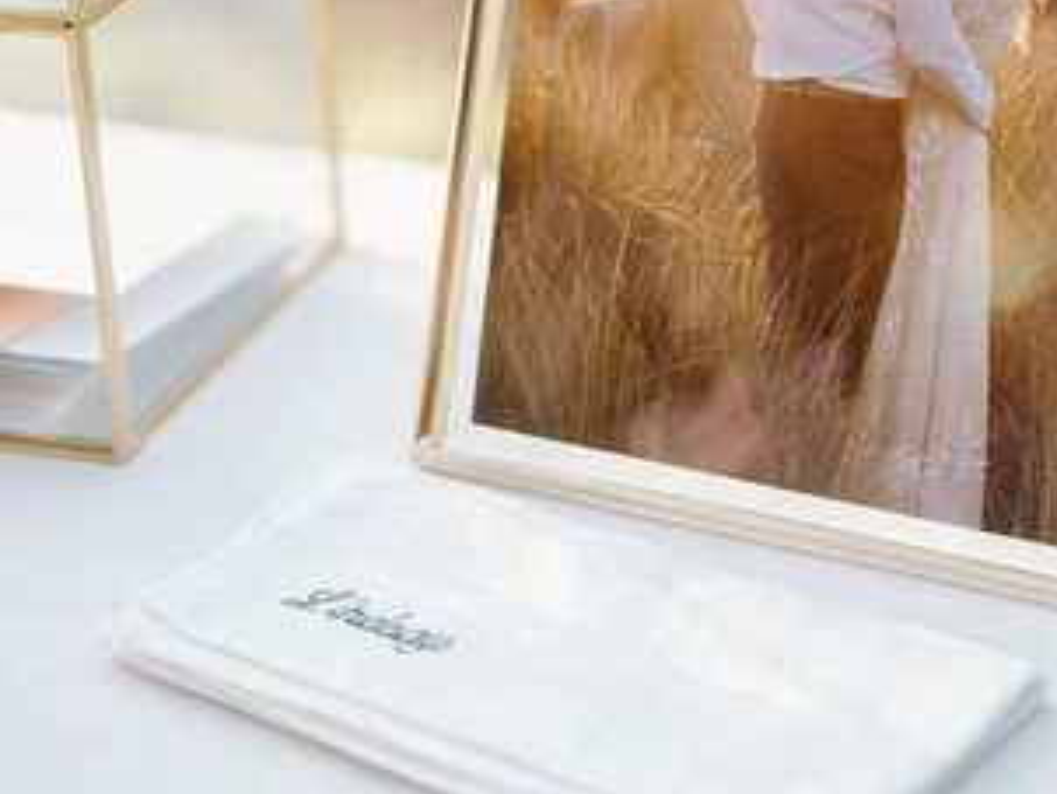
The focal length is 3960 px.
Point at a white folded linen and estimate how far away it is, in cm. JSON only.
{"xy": [579, 676], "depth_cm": 88.1}
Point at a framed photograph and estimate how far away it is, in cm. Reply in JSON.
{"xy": [880, 1], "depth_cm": 95.2}
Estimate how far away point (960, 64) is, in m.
0.94
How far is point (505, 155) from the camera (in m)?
1.00
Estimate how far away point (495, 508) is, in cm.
96.1
